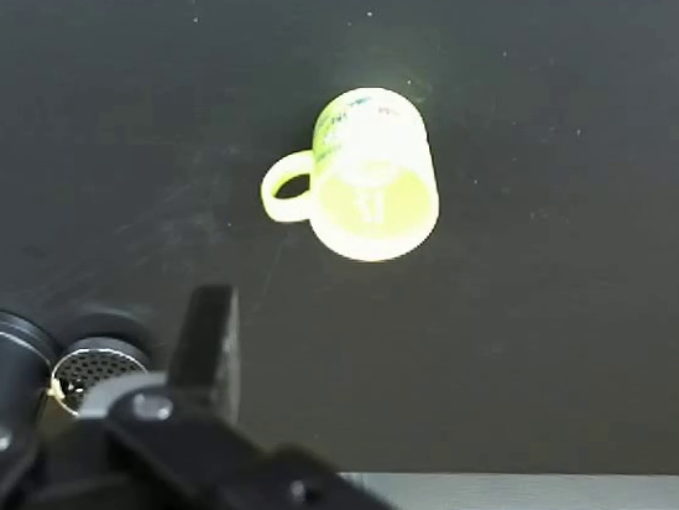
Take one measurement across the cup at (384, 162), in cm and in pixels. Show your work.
True size ≈ 11.3 cm
Opposite edges: (318, 236), (422, 121)
Apparent size = √((422 - 318)² + (236 - 121)²) = 155 px
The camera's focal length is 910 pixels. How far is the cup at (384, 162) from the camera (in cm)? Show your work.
Depth = focal length · true size / apparent size = 910 · 11.3 / 155 = 66.3 cm
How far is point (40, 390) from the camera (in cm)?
79.7
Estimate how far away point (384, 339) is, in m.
0.807
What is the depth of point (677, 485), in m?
0.910
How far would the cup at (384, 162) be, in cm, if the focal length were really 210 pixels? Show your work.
Depth = focal length · true size / apparent size = 210 · 11.3 / 155 = 15.3 cm
